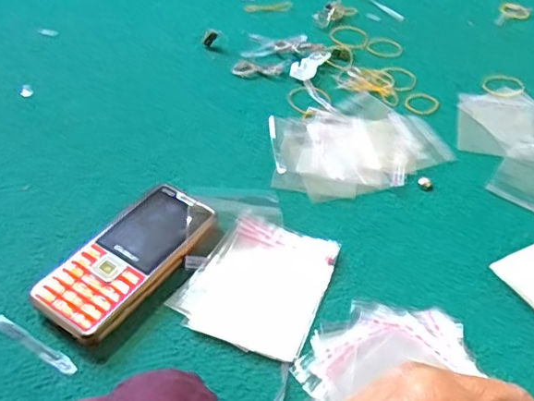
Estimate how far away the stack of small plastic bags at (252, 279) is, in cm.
36.9
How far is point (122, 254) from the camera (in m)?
0.361
